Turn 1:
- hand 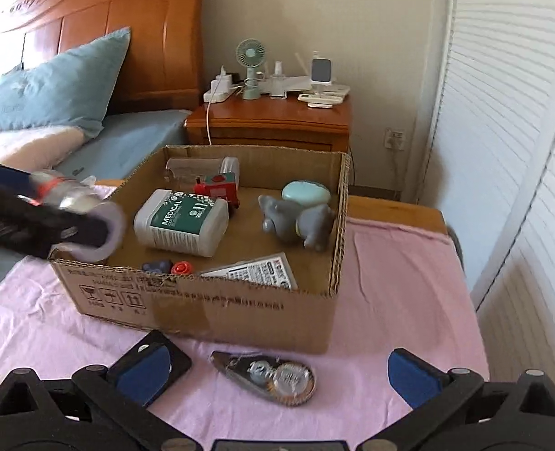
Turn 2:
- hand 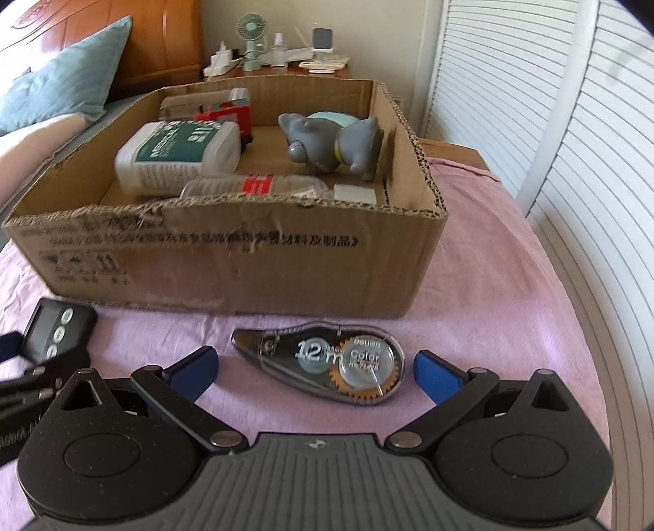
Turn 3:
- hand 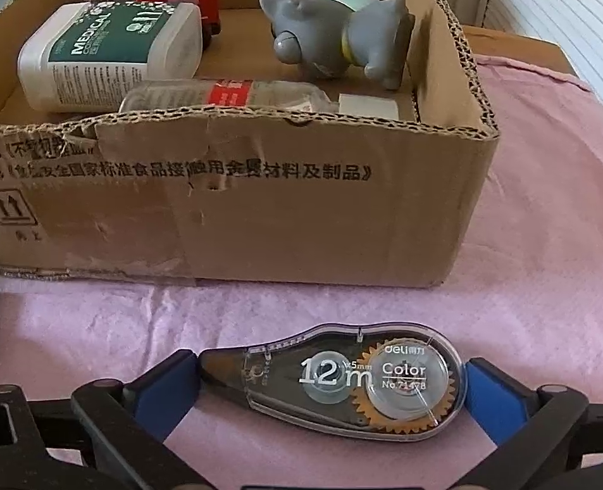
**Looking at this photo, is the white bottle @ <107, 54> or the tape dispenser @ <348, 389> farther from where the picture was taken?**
The white bottle

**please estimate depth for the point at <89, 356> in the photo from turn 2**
5.7 inches

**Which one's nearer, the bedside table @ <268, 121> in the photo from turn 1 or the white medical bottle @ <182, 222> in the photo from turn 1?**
The white medical bottle

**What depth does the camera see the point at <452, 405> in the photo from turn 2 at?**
2.7 inches

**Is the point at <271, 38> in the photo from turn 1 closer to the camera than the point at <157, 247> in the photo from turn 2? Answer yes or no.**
No

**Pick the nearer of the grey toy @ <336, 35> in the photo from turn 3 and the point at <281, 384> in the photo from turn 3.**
The point at <281, 384> in the photo from turn 3

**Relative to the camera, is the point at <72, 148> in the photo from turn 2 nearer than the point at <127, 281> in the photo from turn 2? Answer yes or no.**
No

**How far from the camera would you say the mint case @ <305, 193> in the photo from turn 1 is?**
15.9 inches

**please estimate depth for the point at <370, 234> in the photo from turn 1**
15.5 inches

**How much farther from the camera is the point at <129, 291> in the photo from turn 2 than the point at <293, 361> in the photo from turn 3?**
0.9 inches

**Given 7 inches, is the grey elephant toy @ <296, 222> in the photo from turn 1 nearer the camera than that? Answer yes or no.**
No

